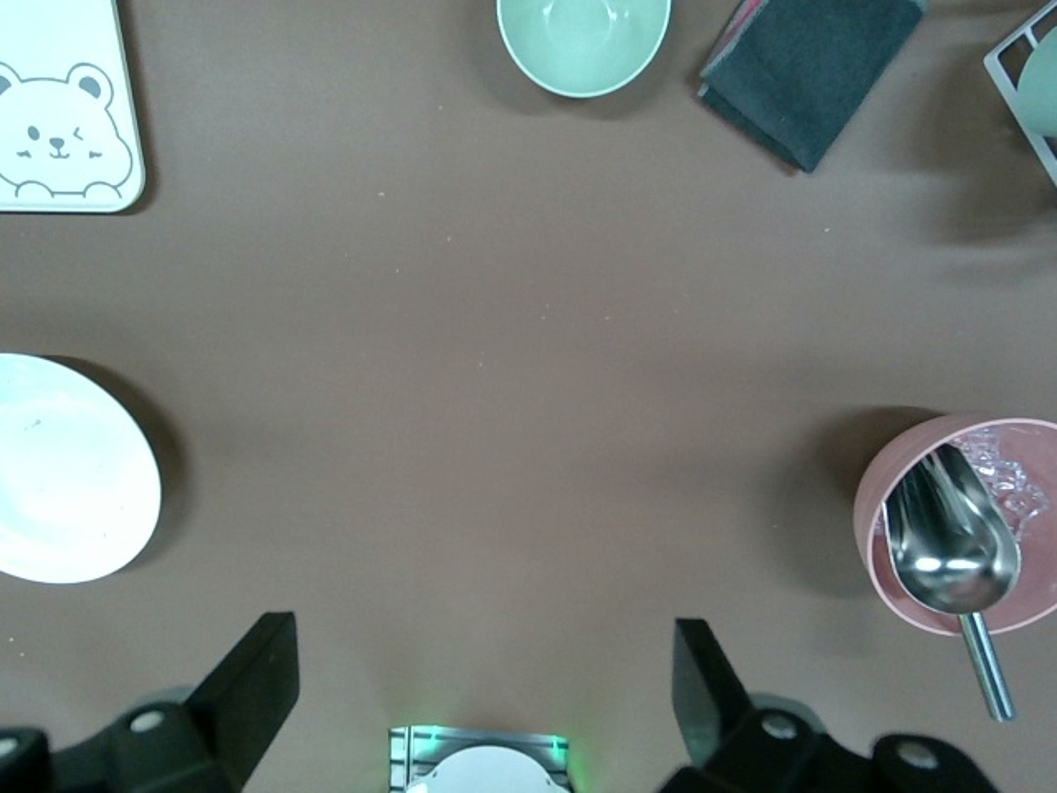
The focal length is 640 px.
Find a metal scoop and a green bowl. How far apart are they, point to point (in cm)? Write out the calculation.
Metal scoop: at (952, 546), depth ≈ 53.8 cm
Green bowl: at (582, 48), depth ≈ 49.3 cm
Gap in the image plane ≈ 50.8 cm
Depth gap = 53.8 − 49.3 = 4.5 cm
Straight-line distance = √(gap in the image plane² + depth gap²) = √(50.8² + 4.5²) = 51.0 cm
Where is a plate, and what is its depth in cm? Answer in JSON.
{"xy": [78, 466], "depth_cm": 59.2}
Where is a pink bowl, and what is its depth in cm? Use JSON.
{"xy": [1029, 438], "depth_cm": 54.7}
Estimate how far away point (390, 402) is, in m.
0.584
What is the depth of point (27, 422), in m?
0.580
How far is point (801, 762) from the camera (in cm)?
9.6
